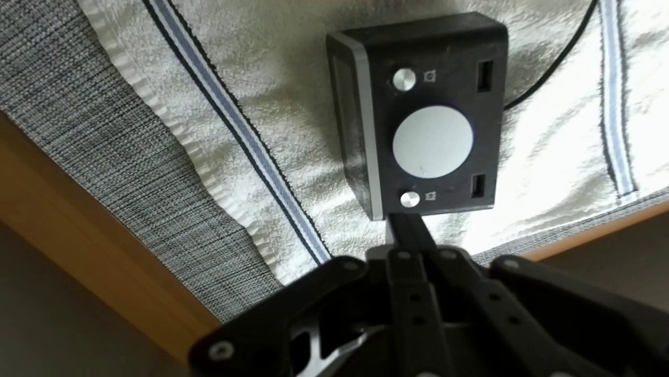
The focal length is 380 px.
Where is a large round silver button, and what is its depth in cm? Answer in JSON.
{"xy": [433, 141], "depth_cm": 18.6}
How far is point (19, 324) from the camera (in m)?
0.293
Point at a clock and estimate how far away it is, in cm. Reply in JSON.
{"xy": [423, 99], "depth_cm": 17.8}
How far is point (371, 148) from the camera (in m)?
0.193
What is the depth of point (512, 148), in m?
0.259
